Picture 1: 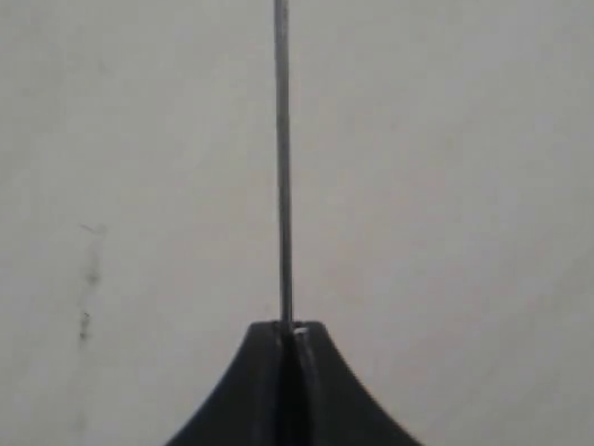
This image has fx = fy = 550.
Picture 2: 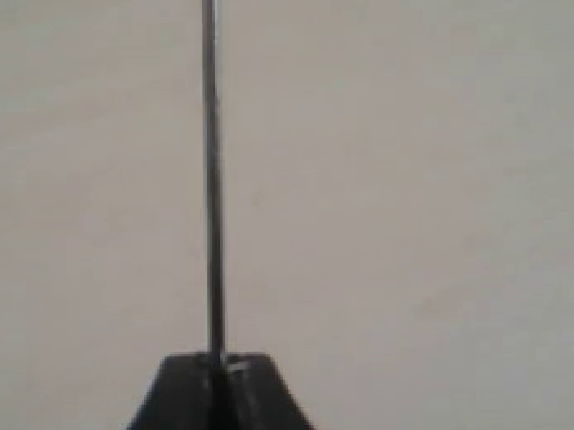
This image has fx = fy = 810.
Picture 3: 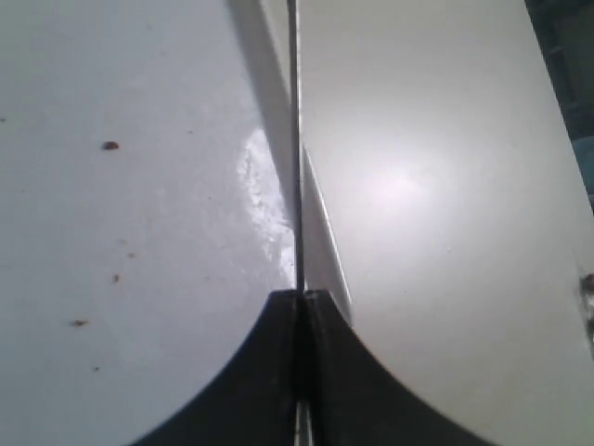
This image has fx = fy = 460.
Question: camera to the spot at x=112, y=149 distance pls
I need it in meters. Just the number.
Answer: 0.172

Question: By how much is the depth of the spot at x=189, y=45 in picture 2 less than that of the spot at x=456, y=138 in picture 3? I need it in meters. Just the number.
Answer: 0.057

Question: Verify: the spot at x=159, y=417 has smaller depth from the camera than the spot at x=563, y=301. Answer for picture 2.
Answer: yes

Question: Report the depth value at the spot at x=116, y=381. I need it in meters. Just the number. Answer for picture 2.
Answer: 0.271

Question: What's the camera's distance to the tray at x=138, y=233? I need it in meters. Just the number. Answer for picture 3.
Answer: 0.172

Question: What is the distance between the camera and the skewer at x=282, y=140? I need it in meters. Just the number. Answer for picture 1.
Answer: 0.225

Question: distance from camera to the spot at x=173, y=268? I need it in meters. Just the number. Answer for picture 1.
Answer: 0.239

